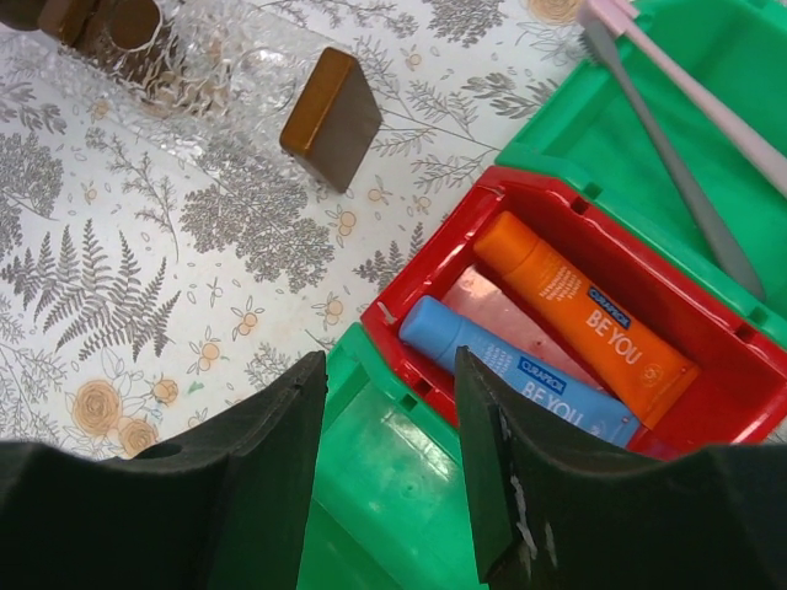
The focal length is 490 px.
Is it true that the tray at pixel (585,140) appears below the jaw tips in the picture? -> No.
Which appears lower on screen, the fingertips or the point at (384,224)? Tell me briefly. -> In the shot, the fingertips appear lower than the point at (384,224).
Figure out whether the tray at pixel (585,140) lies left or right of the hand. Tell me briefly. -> I'm going with right.
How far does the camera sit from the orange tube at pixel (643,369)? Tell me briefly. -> Close to 26.5cm.
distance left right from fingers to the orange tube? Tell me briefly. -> Approximately 13.9cm to the right.
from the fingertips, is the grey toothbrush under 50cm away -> yes
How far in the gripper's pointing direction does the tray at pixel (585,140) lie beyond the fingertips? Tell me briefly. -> Close to 18.7cm.
